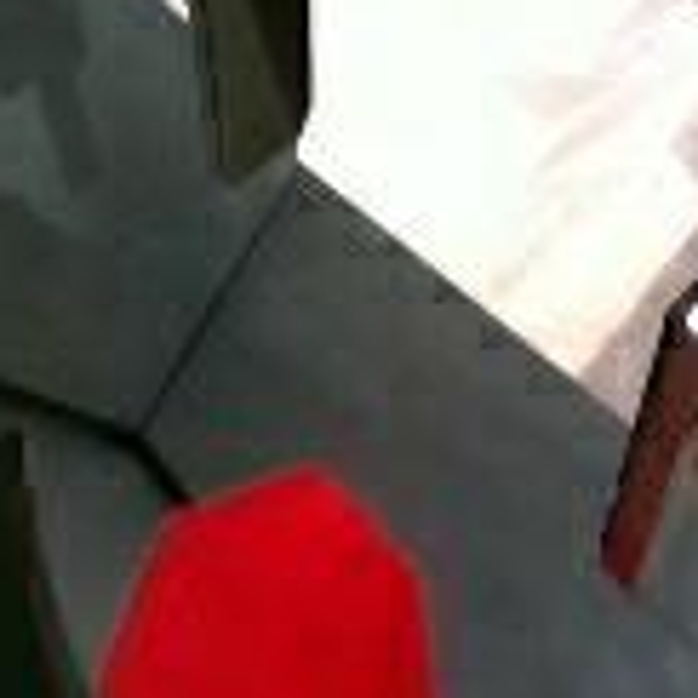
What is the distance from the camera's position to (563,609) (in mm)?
394

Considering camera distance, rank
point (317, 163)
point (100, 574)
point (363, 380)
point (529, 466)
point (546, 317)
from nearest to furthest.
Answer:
point (100, 574) → point (529, 466) → point (363, 380) → point (546, 317) → point (317, 163)

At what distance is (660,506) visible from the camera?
0.117 meters

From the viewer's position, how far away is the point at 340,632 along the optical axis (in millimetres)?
130

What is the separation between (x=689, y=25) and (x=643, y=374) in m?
0.183

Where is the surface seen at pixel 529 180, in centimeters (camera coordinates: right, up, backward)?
(12.9, 8.9, -65.0)

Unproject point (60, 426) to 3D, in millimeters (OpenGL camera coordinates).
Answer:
(-141, -29, -440)

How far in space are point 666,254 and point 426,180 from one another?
19.1 centimetres

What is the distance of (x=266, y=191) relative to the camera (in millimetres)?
597

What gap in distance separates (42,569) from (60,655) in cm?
1.4

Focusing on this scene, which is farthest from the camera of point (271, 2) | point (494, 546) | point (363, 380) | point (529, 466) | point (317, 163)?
point (317, 163)

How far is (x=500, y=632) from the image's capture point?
0.387 metres

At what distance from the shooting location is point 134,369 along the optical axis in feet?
1.551

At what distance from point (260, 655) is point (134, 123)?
40.7cm

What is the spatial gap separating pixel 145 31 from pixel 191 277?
0.343 ft

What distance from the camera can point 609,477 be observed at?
44.5 cm

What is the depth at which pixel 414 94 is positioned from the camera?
28.43 inches

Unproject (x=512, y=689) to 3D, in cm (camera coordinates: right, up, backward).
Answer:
(6.9, -10.8, -36.9)

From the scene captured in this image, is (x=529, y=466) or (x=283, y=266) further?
(x=283, y=266)

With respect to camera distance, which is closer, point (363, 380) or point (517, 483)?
point (517, 483)

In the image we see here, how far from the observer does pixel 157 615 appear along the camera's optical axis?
0.137m

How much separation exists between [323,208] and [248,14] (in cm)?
45.4

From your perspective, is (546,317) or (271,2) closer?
(271,2)
